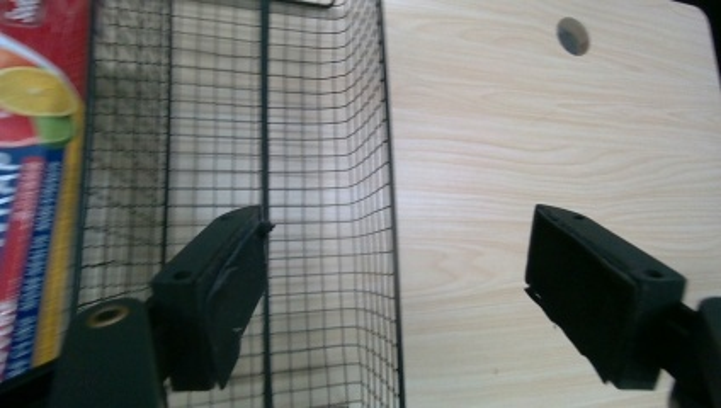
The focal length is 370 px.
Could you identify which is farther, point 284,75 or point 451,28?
point 451,28

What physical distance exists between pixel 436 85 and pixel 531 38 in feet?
0.465

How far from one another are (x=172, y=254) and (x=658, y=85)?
1.902 ft

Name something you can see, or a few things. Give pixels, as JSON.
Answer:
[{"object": "wire basket", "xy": [325, 170]}, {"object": "boxed wrap", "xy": [34, 194]}]

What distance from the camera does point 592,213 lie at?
402 mm

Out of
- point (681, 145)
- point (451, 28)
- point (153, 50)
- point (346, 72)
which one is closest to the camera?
point (153, 50)

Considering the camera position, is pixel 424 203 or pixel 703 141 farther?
pixel 703 141

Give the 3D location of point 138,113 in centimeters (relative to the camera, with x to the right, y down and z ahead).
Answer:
(-17.4, -7.2, 28.8)

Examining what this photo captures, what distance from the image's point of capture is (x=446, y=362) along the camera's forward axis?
1.080 feet

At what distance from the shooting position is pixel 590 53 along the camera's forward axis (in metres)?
0.435

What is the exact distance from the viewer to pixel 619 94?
0.438m

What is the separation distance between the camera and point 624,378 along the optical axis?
6.9 cm

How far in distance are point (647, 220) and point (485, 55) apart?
0.880ft

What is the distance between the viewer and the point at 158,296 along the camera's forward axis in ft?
0.212

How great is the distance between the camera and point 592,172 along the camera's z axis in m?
0.410

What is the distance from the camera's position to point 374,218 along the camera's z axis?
0.329 meters

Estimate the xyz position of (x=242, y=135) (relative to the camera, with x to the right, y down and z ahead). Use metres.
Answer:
(-0.099, -0.058, 0.309)

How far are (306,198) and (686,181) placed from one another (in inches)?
18.39
